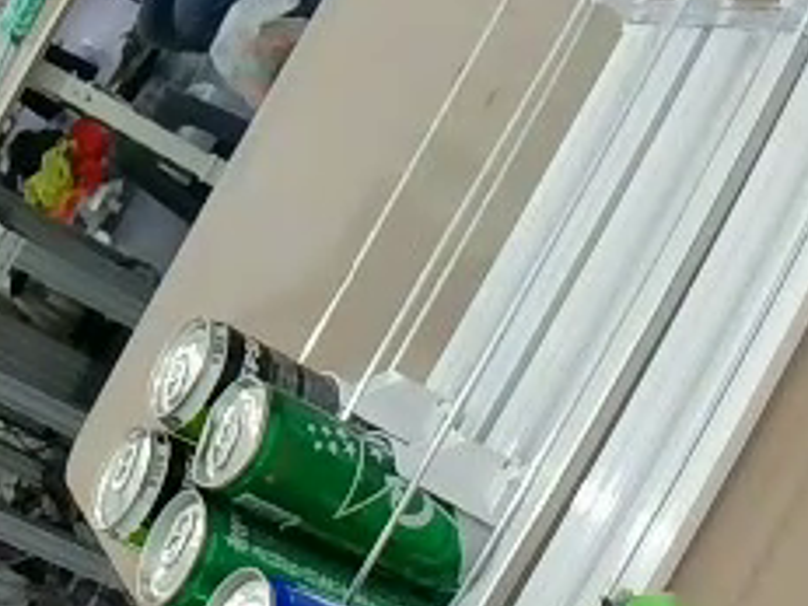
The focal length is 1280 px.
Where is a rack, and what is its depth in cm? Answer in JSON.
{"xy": [582, 408], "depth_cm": 55.7}
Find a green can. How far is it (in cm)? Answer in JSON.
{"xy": [292, 464], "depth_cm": 50.6}
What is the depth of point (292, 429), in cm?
50.7
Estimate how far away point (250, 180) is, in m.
1.04
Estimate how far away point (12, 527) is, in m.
2.84
